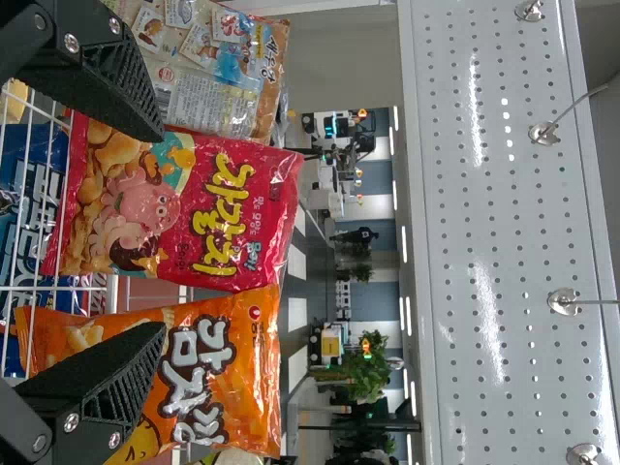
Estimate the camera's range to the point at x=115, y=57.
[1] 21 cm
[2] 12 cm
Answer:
2
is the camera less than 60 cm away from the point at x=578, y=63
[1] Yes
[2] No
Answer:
1
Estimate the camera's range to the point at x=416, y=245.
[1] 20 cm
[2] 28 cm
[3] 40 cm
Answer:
3
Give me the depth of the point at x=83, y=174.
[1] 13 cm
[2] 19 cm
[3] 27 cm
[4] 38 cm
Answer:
4
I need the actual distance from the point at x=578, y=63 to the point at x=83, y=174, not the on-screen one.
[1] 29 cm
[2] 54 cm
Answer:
2
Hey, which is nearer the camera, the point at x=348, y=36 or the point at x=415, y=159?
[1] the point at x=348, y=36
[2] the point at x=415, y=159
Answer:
2
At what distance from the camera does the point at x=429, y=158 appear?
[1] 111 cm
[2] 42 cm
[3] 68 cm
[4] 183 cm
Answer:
2
